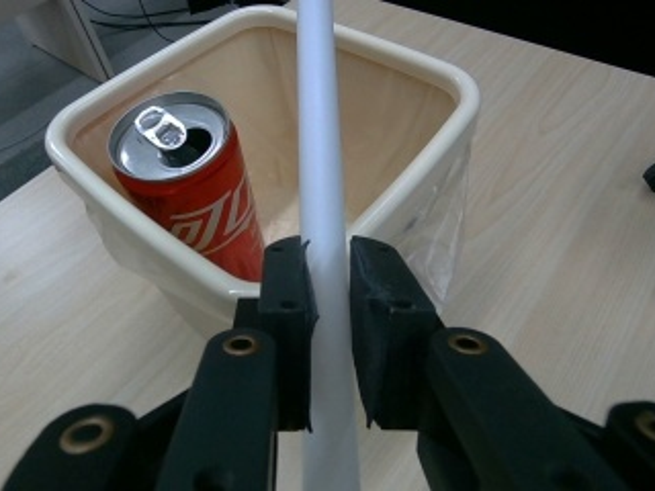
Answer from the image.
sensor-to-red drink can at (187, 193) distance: 18.0 centimeters.
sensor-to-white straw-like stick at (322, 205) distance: 10.7 centimeters.
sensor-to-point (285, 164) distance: 34.1 centimeters.
